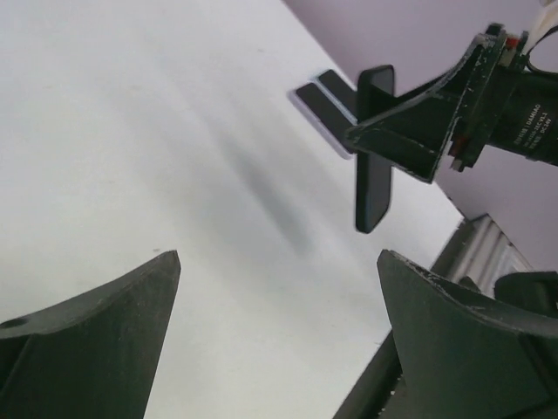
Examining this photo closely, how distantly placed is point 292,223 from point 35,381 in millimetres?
387

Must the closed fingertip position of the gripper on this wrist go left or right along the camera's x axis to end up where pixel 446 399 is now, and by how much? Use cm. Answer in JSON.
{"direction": "right", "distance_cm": 4.5}

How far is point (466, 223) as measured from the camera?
2.198 feet

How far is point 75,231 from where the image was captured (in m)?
0.31

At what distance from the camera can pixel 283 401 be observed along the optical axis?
0.34 meters

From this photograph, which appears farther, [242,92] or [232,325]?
[242,92]

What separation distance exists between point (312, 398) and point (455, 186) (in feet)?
1.83

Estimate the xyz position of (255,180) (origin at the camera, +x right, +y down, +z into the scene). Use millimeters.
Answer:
(-35, -42, 449)

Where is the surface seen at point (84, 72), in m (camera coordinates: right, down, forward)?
(-0.233, -0.165, 0.397)

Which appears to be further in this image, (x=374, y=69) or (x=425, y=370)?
(x=374, y=69)

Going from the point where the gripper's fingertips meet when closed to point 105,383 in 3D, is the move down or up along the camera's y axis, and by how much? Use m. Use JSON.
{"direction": "down", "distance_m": 0.028}

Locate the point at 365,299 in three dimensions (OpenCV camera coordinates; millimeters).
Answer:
(110, 115, 448)

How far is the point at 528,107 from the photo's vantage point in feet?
0.74

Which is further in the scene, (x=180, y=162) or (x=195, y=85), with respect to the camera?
(x=195, y=85)

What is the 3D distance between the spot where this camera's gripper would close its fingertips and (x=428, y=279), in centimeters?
6.4

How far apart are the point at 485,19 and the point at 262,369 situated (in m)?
0.65

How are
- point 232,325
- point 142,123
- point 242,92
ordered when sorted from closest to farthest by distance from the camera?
point 232,325, point 142,123, point 242,92

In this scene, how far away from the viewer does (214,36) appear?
1.783 ft

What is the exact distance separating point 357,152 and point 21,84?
0.35 m

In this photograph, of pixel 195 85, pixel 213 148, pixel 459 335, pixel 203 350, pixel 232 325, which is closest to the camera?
pixel 459 335

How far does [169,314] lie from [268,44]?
58.1 centimetres

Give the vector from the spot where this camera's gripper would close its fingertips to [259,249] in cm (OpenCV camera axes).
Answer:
(-2.5, 2.6, 25.4)

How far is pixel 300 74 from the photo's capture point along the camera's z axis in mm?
613

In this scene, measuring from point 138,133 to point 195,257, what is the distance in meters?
0.16

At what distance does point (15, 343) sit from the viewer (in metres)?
0.06

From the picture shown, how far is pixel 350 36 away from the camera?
0.72 metres

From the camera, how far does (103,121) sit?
379 millimetres
